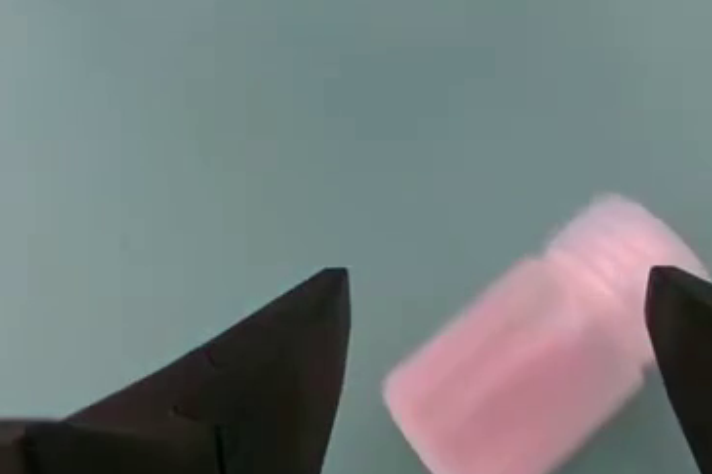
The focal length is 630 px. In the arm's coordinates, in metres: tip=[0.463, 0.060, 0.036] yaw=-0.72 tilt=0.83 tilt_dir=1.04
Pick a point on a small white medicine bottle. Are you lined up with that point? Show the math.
Small white medicine bottle: pixel (535, 359)
Where the gripper would land, going straight down: (506, 317)
Error right in the image ≈ 0.005 m
Error up in the image ≈ -0.007 m
Image right, in the arm's axes = (cos(yaw), sin(yaw)) = (cos(-0.72), sin(-0.72)) = (0.752, -0.659)
Image up, in the arm's axes = (-sin(yaw), cos(yaw)) = (0.659, 0.752)
Move = error right × image right + error up × image up = 0.005 × (0.752, -0.659) + (-0.007) × (0.659, 0.752) = (-0.001, -0.009) m
Target = tip + move = (0.463, 0.060) + (-0.001, -0.009) = (0.462, 0.051) m
Length of the move = √((-0.001)² + (-0.009)²) = 0.009 m
Lined up (within 0.02 m)? 0.009 < 0.02, so yes
